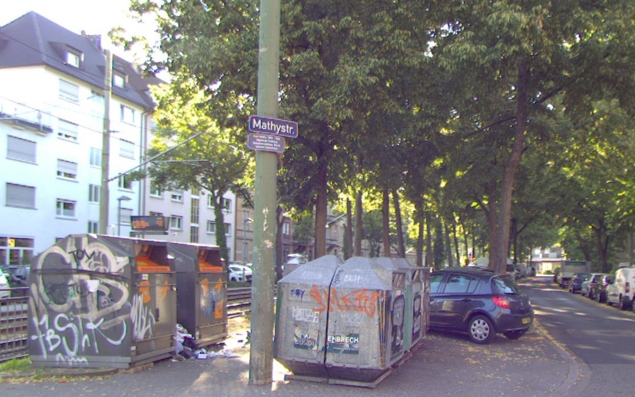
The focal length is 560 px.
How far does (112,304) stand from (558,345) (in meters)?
8.62

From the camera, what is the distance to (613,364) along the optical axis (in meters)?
8.64

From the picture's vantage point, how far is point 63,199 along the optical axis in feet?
146

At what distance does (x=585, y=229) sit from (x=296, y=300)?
59902 millimetres

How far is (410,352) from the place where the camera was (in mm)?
9405

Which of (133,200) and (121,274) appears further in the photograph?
(133,200)

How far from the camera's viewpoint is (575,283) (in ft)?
121

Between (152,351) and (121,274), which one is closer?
(121,274)

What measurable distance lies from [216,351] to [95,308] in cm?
213

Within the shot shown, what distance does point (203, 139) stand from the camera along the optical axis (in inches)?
1317

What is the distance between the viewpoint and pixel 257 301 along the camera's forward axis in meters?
7.05

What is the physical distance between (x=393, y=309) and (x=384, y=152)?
13.7 meters

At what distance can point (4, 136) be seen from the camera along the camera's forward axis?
1523 inches

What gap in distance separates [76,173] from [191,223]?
56.4 ft

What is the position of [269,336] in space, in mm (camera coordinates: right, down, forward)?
(-614, 1724, 7242)

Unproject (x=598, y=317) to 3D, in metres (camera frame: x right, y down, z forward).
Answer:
(8.63, 3.49, 16.41)

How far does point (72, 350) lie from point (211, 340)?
9.39ft

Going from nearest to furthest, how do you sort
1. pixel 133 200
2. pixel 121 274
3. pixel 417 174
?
pixel 121 274, pixel 417 174, pixel 133 200

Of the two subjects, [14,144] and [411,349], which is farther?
[14,144]

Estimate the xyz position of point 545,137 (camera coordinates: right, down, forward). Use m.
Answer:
(8.34, -2.16, 20.32)

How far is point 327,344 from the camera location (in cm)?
697

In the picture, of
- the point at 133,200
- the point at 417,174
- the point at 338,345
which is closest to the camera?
the point at 338,345

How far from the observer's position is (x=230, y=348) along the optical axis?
9.55 metres
